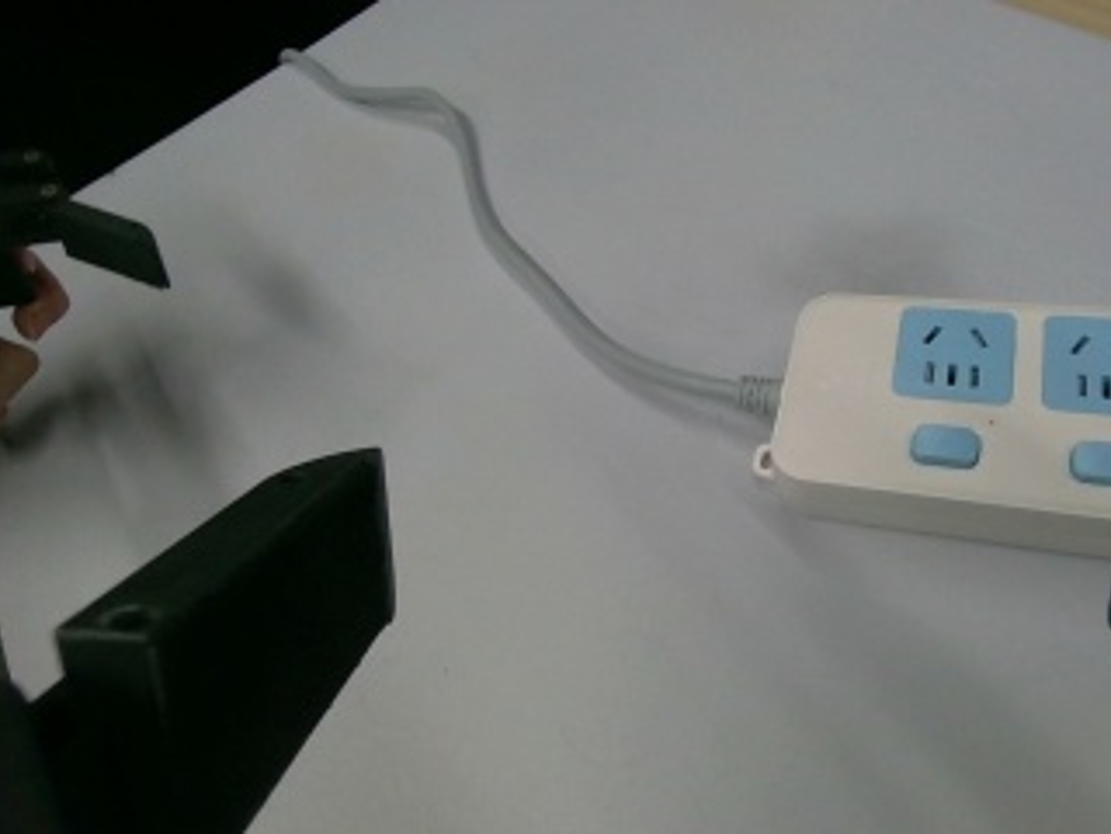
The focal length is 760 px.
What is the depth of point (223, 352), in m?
0.353
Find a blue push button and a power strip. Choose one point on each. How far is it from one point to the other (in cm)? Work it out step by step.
Blue push button: pixel (1105, 460), depth ≈ 20.1 cm
Power strip: pixel (973, 418), depth ≈ 21.7 cm
Difference in the image plane ≈ 3.1 cm
Depth difference = 21.7 - 20.1 = 1.6 cm
Distance = √(difference in the image plane² + depth difference²) = √(3.1² + 1.6²) = 3.5 cm
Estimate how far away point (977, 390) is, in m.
0.221
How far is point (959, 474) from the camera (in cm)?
21.1
